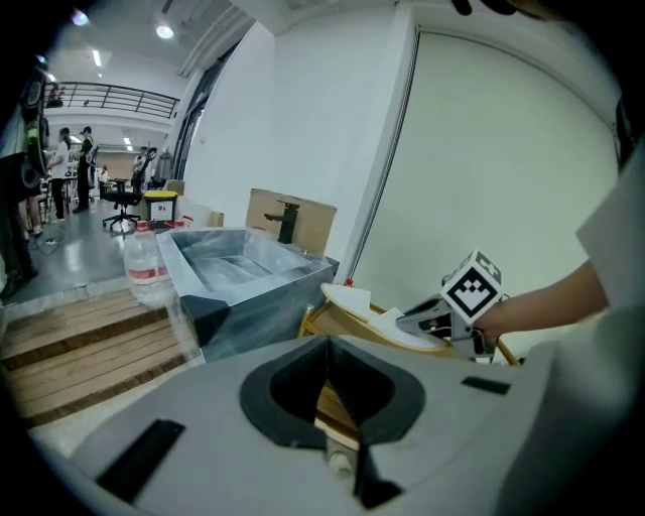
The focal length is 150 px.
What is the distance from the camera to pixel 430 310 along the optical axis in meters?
0.212

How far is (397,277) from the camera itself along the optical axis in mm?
701

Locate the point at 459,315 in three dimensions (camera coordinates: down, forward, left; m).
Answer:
(0.079, 0.160, -0.185)

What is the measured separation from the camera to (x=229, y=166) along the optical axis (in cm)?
99.0

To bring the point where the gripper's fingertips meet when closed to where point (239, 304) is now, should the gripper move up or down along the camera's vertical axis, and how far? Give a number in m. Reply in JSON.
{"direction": "down", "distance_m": 0.027}

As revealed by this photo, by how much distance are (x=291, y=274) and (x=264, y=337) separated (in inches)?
6.81

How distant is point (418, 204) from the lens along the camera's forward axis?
0.608 metres

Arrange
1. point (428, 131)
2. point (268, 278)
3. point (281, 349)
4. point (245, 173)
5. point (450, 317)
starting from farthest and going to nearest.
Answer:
point (245, 173) > point (428, 131) > point (268, 278) > point (450, 317) > point (281, 349)

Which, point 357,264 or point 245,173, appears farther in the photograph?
point 245,173

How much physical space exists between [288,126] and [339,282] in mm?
898

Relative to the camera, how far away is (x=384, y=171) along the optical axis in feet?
2.083

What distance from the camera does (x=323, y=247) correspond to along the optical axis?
26.13 inches

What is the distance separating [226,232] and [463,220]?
3.469 ft

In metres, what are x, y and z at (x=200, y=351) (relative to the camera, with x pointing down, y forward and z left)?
(0.157, 0.190, 0.209)

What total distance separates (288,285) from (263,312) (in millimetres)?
85

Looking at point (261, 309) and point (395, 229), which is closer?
point (261, 309)

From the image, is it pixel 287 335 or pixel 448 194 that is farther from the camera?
pixel 448 194

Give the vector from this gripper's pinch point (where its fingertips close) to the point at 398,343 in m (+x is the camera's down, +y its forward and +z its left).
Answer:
(0.104, 0.134, -0.130)

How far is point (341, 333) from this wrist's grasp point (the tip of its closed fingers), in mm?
361

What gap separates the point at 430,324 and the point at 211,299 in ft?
1.197

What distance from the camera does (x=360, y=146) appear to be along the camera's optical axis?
1.722ft

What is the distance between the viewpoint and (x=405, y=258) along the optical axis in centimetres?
67.3

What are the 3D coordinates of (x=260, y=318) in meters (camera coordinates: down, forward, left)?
(0.131, 0.301, 0.136)

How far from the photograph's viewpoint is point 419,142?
0.547 meters

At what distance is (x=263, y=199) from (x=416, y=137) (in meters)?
0.874

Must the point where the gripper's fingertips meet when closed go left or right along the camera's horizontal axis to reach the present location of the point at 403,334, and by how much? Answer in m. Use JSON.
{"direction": "right", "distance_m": 0.143}

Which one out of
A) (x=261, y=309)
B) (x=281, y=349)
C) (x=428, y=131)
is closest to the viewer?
(x=281, y=349)
